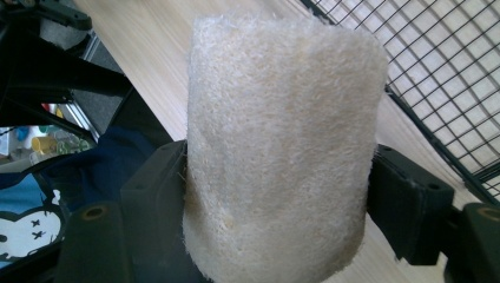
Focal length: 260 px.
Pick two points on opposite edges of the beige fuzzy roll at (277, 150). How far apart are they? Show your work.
Physical size ≈ 5.5 cm
Endpoints: (189, 148), (371, 154)
Apparent size = √((371 - 189)² + (154 - 148)²) = 182 px
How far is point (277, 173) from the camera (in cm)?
6.9
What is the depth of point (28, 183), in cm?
39.8
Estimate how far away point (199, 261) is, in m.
0.084
